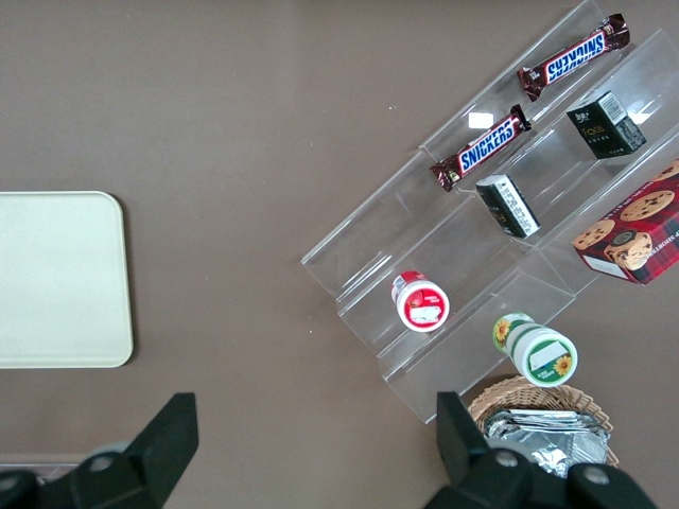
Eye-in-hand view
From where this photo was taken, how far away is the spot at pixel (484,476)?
0.093 meters.
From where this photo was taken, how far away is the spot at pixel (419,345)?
0.540 meters.
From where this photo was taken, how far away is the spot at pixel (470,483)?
0.091 meters.
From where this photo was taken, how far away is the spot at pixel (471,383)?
0.540 meters.
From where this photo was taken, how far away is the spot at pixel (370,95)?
0.579 meters.
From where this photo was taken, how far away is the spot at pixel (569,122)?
0.563 meters.
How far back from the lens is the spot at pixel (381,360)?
0.594 meters.
